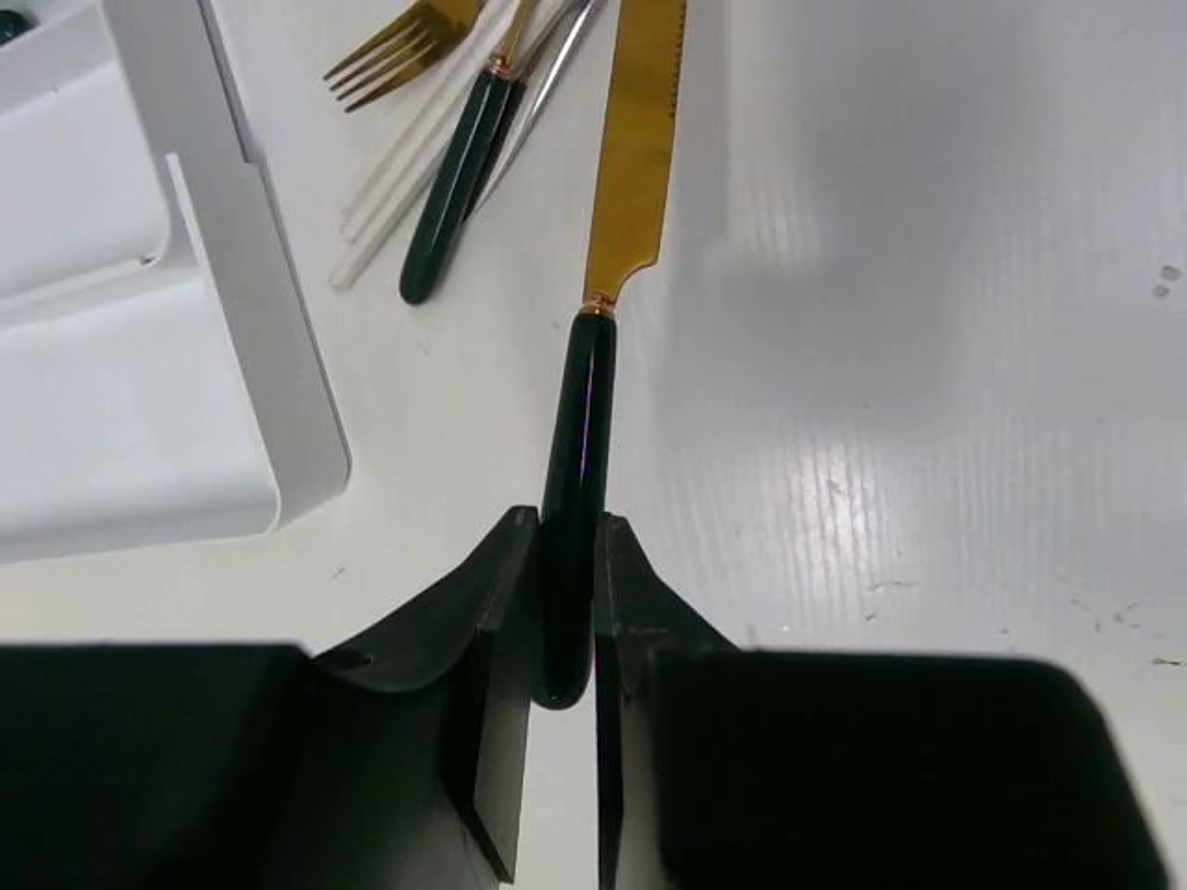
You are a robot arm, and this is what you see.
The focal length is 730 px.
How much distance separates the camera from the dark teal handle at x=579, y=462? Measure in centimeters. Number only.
14.7

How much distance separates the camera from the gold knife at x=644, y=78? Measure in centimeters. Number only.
15.9

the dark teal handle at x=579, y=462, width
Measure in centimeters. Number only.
1.1

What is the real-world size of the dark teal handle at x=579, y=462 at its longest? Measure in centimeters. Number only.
7.9

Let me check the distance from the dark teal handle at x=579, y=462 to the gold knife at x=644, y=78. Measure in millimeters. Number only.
86

